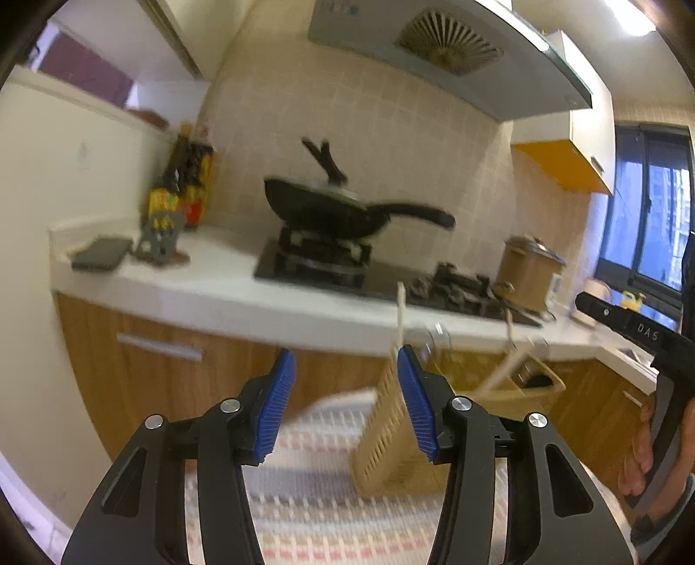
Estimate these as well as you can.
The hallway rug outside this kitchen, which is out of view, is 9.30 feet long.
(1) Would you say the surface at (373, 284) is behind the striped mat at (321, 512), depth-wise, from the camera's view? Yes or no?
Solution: Yes
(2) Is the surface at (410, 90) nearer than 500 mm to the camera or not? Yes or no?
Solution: No
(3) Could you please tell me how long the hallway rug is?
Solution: 9.30 feet long
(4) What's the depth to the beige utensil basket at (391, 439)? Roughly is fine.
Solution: About 172 mm
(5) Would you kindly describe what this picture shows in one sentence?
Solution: The picture shows a kitchen seen from behind dark gripper fingers with blue tips, with a beige basket on a striped surface in front of a white counter that holds a gas stove, a pan, a pot and some bottles.
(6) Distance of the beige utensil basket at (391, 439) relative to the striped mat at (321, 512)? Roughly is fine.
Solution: About 102 mm
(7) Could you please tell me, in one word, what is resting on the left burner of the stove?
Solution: Wok
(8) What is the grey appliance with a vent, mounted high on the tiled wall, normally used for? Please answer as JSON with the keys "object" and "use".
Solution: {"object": "range hood", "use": "drawing away smoke, steam and smells from cooking"}
